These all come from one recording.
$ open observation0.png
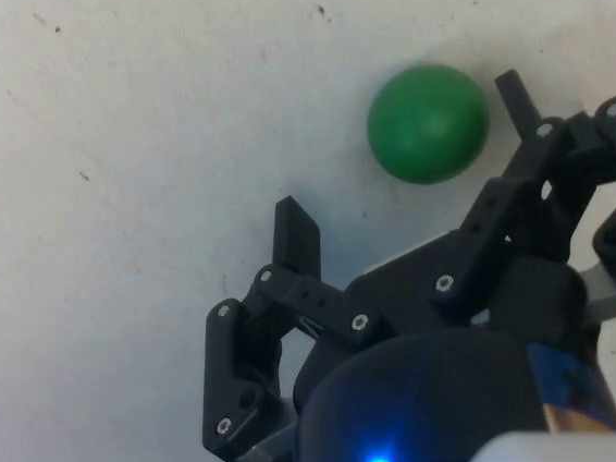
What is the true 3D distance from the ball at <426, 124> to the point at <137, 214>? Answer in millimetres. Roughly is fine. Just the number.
144
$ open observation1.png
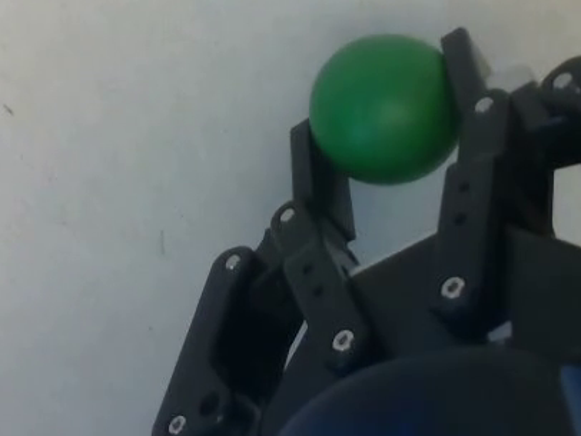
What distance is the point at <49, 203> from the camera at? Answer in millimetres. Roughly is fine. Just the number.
366
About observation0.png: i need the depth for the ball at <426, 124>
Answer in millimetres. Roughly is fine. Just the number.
220
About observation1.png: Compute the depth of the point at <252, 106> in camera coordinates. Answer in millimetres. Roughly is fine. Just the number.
329
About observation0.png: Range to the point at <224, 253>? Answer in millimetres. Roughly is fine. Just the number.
314
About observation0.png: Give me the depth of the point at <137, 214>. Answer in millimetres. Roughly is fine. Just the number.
301
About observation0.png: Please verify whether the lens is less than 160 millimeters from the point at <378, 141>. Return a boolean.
false
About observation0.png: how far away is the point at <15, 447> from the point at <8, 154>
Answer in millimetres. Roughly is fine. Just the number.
230
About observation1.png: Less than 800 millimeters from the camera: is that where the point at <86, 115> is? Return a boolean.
true
